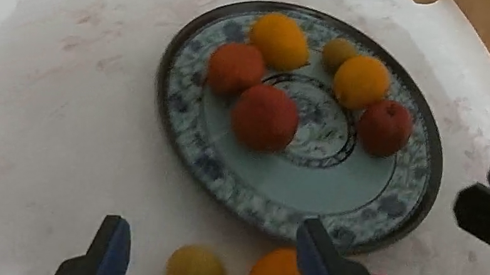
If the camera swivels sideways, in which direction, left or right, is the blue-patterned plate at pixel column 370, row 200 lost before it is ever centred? Left.
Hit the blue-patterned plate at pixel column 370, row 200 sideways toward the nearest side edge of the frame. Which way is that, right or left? Right.
